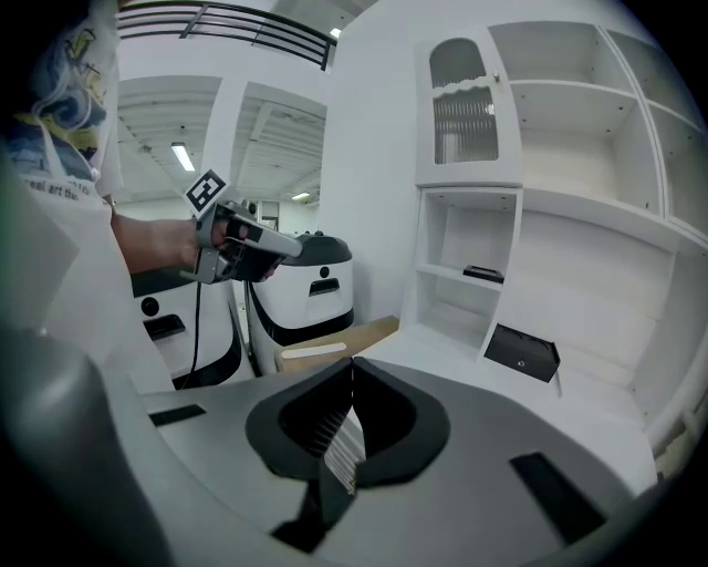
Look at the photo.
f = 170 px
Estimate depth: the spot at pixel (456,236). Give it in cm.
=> 60.5
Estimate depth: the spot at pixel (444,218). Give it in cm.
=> 58.7
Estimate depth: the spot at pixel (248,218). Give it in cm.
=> 18.8
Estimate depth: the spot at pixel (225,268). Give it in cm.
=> 20.1
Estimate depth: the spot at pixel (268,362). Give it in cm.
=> 77.3
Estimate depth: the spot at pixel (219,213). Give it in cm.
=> 16.8
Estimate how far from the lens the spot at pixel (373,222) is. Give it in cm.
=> 95.9
